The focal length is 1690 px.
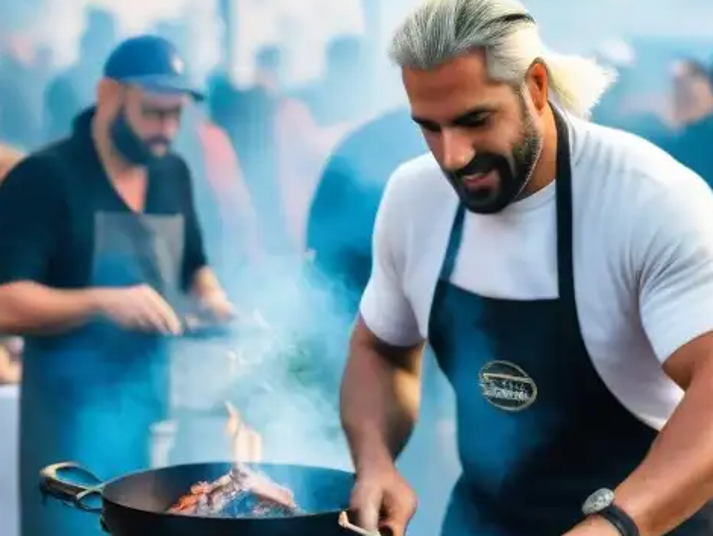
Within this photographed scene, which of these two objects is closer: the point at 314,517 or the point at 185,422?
the point at 314,517

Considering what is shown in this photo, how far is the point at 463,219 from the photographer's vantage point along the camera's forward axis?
131 inches

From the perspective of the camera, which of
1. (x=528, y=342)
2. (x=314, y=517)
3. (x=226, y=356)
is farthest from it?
(x=226, y=356)

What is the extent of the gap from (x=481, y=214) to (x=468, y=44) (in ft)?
1.53

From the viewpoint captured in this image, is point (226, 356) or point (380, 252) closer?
point (380, 252)

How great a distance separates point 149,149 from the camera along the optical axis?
4924 mm

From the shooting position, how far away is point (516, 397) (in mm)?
3230

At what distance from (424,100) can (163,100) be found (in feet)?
6.89

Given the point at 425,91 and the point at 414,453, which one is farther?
the point at 414,453

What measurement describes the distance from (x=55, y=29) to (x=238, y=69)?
1.79 meters

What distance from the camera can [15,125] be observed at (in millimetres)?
9051

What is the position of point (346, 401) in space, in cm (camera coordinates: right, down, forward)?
(-2, 28, 356)

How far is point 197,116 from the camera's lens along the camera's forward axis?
6.97 metres

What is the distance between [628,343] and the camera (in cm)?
320

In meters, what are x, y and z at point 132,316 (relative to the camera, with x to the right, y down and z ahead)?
(-0.63, 0.14, 4.80)

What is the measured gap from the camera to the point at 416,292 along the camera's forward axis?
11.2 ft

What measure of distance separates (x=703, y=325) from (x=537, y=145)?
0.45 metres

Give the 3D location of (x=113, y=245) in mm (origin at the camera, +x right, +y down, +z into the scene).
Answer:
(-701, -64, 4899)

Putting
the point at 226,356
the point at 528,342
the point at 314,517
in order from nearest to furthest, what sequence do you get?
the point at 314,517 < the point at 528,342 < the point at 226,356

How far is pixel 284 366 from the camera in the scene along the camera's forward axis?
501 cm

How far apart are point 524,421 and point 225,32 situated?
18.3ft

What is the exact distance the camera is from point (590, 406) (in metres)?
3.21

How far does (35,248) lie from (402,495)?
1.99 metres
